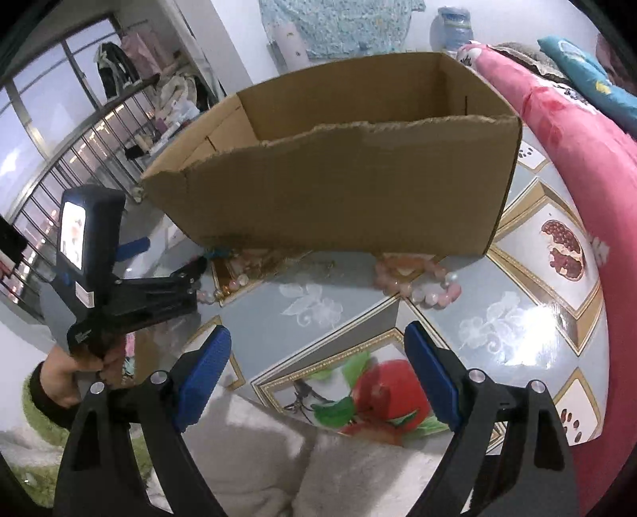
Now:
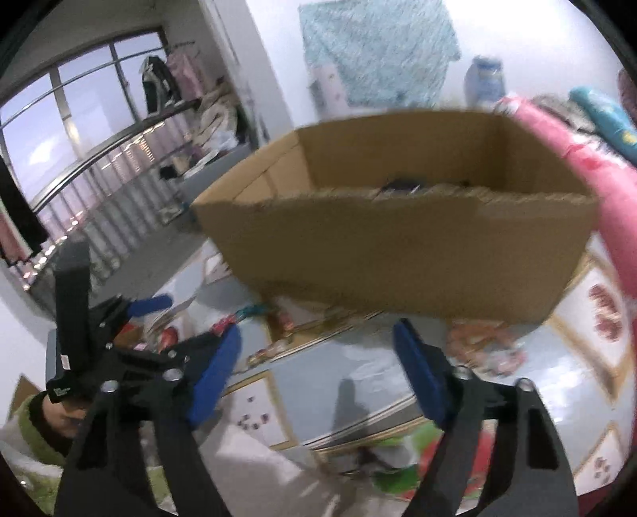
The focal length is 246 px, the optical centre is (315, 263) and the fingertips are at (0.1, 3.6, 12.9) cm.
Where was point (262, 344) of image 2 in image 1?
[212, 292]
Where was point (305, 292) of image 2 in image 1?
[246, 241]
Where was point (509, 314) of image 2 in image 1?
[442, 247]
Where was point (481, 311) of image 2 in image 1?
[411, 245]
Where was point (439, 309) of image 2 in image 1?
[368, 244]
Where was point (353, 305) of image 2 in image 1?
[286, 247]
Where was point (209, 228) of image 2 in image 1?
[156, 199]
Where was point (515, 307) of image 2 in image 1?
[447, 240]
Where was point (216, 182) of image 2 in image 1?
[161, 154]
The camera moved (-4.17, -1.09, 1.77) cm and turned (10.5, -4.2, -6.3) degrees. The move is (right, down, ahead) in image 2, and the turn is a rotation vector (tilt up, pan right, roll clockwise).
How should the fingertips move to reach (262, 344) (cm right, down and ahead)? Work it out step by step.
Match in image 1: (212, 292)
Lens distortion: too large to triangulate
Depth ≈ 20.8 cm
Right of the camera ≈ -4.8 cm
Down from the camera ≈ 7.3 cm
From the fingertips = (right, down, depth) - fingertips = (-4.8, 7.3, 20.8) - (0.1, 3.6, 12.9) = (-4.9, 3.7, 7.9) cm
Between the fingers? no
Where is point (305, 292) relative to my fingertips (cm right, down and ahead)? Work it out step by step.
Match in image 1: (246, 241)
Lens distortion: too large to triangulate
Depth ≈ 21.6 cm
Right of the camera = (x - centre x) · depth / focal length = (305 - 315) · 21.6 / 246 = -0.9 cm
Down from the camera = (y - centre y) · depth / focal length = (292 - 263) · 21.6 / 246 = 2.5 cm
From the fingertips = (right, down, depth) - fingertips = (-0.9, 2.5, 21.6) - (0.1, 3.6, 12.9) = (-1.0, -1.1, 8.7) cm
Between the fingers? no
